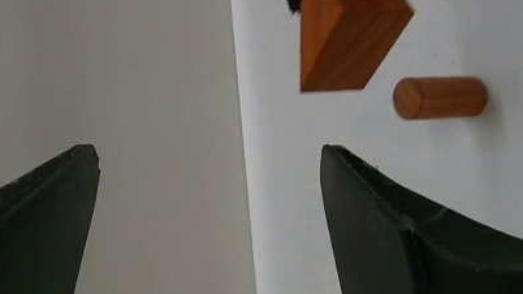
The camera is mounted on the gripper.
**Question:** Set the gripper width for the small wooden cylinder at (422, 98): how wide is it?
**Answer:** The real-world width of the small wooden cylinder at (422, 98) is close to 26 mm.

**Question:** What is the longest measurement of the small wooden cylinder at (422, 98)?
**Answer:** The estimated length of the small wooden cylinder at (422, 98) is 65 mm.

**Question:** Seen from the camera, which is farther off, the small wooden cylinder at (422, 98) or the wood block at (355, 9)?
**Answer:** Checking the small wooden cylinder at (422, 98) against the wood block at (355, 9), the farther from the camera turns out to be the small wooden cylinder.

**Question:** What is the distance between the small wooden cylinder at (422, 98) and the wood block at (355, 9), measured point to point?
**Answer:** The distance of the small wooden cylinder at (422, 98) from the wood block at (355, 9) is about 184 mm.

